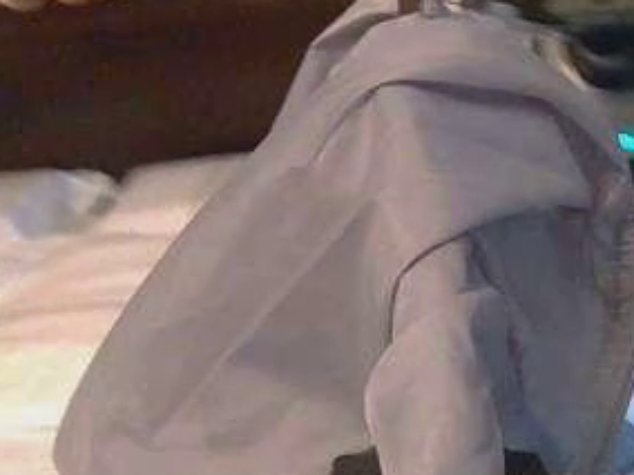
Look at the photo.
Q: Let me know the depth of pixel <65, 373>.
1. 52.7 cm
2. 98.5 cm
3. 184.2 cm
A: 2.
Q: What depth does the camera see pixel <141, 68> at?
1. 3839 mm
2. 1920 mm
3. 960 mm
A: 2.
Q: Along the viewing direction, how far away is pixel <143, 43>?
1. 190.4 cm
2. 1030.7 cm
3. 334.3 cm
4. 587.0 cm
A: 1.
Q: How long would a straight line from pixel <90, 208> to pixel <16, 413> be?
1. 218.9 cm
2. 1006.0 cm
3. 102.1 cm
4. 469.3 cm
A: 3.
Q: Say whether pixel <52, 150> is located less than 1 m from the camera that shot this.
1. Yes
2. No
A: 2.
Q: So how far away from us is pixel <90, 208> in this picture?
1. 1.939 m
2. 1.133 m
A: 1.
